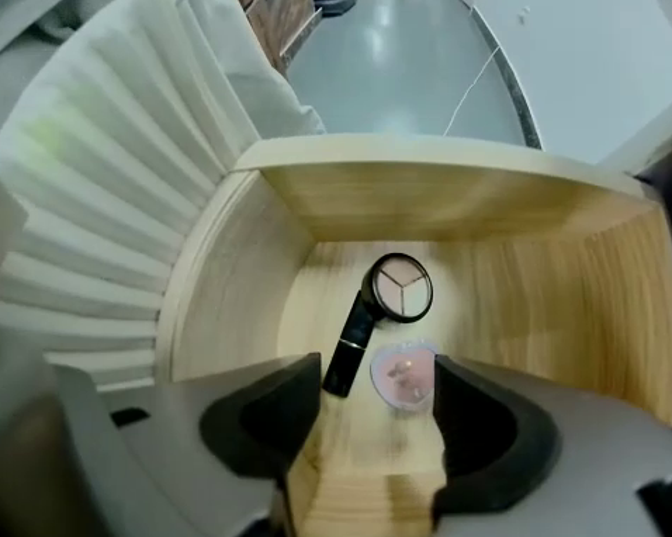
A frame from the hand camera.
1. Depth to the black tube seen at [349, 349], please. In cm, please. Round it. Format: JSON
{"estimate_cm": 15}
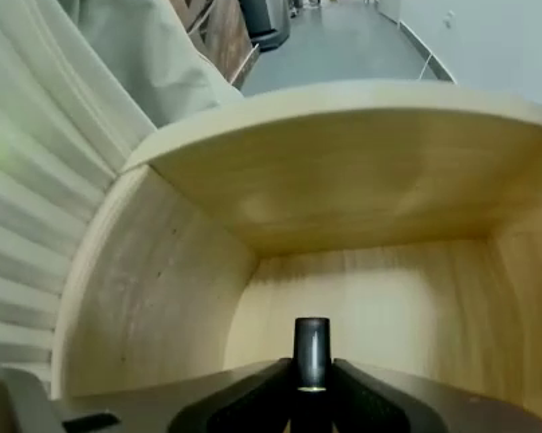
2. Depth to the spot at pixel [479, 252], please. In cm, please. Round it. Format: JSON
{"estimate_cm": 9}
